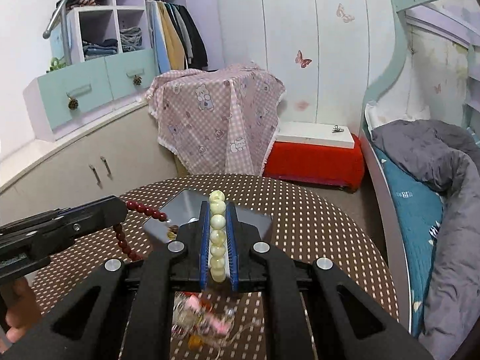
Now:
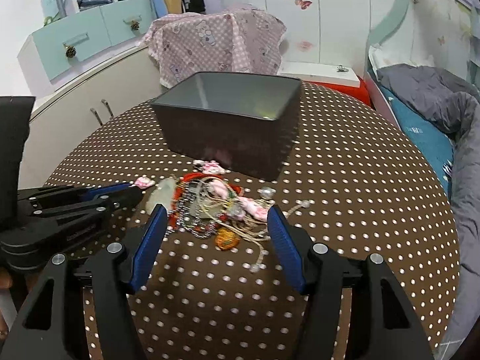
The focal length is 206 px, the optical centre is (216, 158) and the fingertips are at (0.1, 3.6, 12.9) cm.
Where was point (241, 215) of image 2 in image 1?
[206, 329]
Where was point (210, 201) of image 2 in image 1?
[186, 314]
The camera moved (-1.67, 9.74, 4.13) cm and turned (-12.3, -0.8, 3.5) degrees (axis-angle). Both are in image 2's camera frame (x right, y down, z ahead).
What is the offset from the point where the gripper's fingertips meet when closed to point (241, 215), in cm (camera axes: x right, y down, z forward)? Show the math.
Same point in image 1: (206, 329)
Lens distortion: too large to triangulate
Estimated depth ≈ 14.9 cm
Right of the camera ≈ 1.9 cm
Down from the camera ≈ 4.3 cm
From the fingertips = (right, down, depth) − fingertips = (1.9, 4.3, 14.9) − (0.1, 3.6, 12.9) = (1.8, 0.7, 2.0) cm
Between the fingers? no
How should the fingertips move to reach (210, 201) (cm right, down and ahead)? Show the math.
Same point in image 1: (186, 314)
Lens distortion: too large to triangulate
Estimated depth ≈ 16.9 cm
Right of the camera = (x − centre x) × depth ÷ focal length = (210 − 216) × 16.9 ÷ 206 = -0.5 cm
Down from the camera = (y − centre y) × depth ÷ focal length = (201 − 158) × 16.9 ÷ 206 = 3.5 cm
From the fingertips = (right, down, depth) − fingertips = (-0.5, 3.5, 16.9) − (0.1, 3.6, 12.9) = (-0.6, -0.1, 4.0) cm
Between the fingers? no
